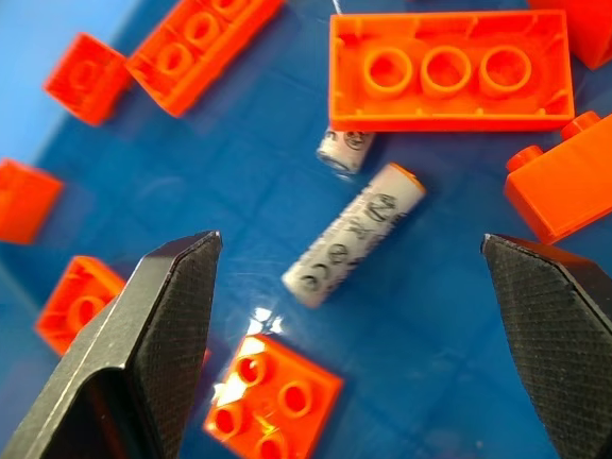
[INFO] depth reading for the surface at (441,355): 128 millimeters
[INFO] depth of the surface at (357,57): 133 millimeters
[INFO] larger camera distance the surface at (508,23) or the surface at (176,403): The surface at (508,23)
